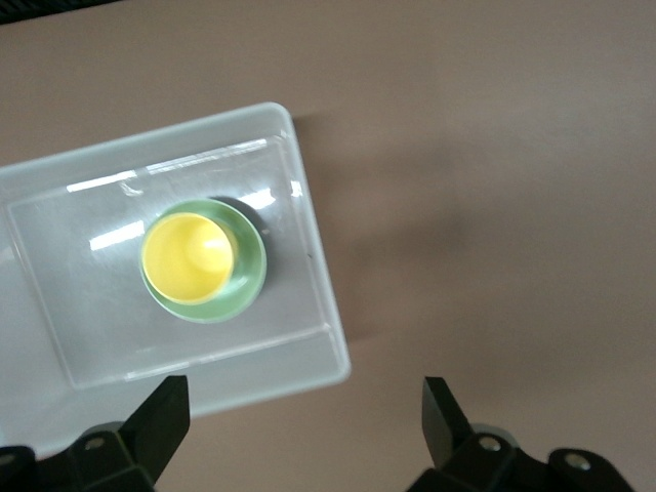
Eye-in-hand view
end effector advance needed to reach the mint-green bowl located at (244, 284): 22.5 centimetres
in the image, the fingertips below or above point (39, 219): Below
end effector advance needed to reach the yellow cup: 20.9 centimetres
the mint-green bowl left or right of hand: Left
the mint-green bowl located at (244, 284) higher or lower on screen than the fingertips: Higher
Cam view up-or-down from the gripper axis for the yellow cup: Up
